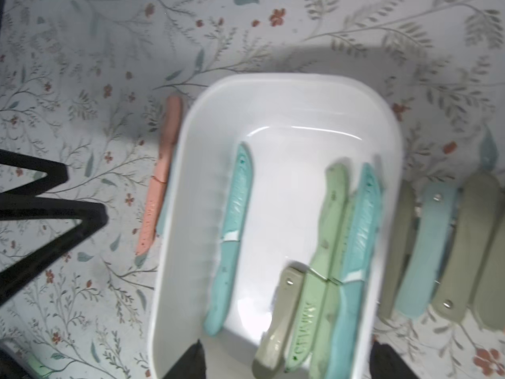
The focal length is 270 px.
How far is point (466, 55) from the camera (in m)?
0.198
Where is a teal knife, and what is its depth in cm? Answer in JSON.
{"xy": [244, 171], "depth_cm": 25.3}
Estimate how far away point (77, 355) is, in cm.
34.2
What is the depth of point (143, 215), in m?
0.302
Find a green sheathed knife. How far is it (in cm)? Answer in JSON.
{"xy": [313, 293], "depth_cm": 22.6}
